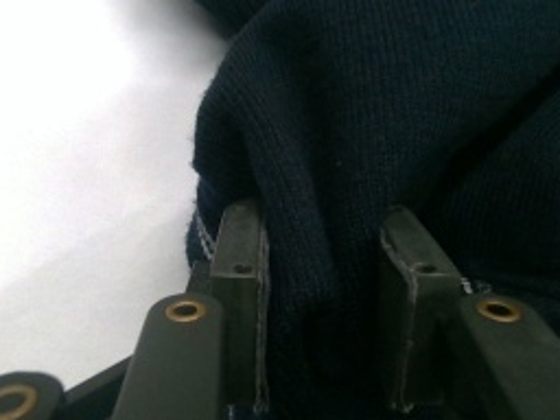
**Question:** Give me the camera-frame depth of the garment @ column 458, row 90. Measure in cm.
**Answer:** 9.3 centimetres.

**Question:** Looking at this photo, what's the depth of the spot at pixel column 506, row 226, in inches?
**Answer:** 3.9 inches.

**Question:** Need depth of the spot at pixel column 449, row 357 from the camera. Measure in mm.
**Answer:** 74 millimetres.

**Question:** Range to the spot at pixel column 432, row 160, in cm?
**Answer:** 9.8 centimetres.

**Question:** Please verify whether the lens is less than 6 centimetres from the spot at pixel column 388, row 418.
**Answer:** Nope.

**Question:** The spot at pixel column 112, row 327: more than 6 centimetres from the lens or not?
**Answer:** Yep.

